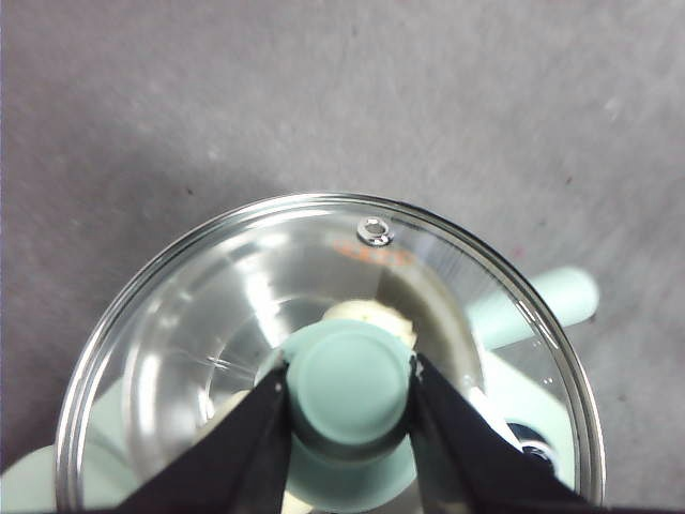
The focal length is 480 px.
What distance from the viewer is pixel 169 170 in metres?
0.394

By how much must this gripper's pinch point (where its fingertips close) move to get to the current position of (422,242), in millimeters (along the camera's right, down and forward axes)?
(25, -35, 55)

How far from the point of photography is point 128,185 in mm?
386

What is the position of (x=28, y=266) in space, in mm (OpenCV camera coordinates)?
(-235, 6, 356)

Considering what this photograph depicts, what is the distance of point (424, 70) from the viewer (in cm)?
45.8

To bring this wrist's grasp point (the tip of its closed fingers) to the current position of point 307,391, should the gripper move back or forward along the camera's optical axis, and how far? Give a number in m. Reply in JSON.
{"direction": "back", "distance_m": 0.019}

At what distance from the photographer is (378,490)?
0.112 metres

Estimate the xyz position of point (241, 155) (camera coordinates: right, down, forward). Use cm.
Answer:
(-9.1, -8.5, 40.6)

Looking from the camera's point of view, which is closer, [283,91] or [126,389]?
[126,389]

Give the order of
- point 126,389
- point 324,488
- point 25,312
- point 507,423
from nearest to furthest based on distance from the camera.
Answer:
point 324,488
point 126,389
point 507,423
point 25,312

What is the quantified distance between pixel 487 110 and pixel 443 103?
4.1cm

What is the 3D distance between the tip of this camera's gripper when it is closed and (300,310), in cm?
6.7

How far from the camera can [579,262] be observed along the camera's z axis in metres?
0.402

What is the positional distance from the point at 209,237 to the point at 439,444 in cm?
11.2

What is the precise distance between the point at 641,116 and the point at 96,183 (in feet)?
1.597

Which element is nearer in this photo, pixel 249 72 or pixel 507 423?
pixel 507 423

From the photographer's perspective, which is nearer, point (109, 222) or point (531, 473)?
point (531, 473)

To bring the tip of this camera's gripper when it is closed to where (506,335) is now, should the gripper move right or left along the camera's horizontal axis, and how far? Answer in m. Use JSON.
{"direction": "right", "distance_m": 0.056}

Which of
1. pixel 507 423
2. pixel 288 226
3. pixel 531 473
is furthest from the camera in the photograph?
pixel 507 423

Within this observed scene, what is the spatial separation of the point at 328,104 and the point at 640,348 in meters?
0.326

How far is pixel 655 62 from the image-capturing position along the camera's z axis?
48.9 cm

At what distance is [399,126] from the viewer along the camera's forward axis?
1.419 feet

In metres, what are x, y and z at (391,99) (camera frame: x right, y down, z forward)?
(0.037, -0.144, 0.443)

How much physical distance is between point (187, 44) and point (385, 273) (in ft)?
1.190

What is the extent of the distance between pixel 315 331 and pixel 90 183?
1.115ft

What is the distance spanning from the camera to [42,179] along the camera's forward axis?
1.250 ft

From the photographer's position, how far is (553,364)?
163 millimetres
